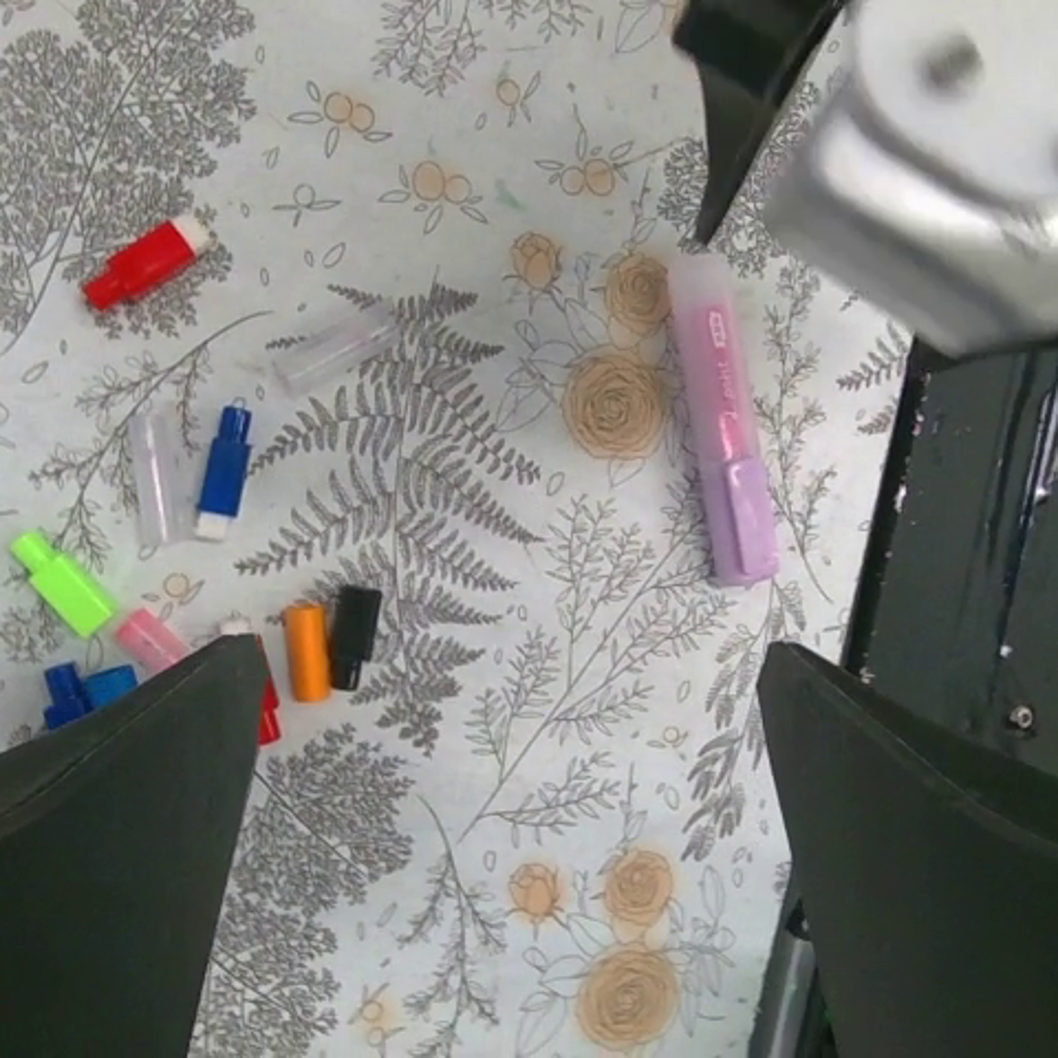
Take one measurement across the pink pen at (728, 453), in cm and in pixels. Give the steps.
Physical span ≈ 11.9 cm
Edges: (695, 257), (751, 583)
Apparent span = √((751 − 695)² + (583 − 257)²) = 331 px
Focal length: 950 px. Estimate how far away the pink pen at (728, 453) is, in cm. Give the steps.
Depth = focal length × physical span ÷ apparent span = 950 × 11.9 ÷ 331 = 34.2 cm
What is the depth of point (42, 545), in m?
0.28
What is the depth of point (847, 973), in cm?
11.1
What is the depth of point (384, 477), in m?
0.32
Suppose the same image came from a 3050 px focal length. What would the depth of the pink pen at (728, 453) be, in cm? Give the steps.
Depth = focal length × physical span ÷ apparent span = 3050 × 11.9 ÷ 331 = 109.7 cm
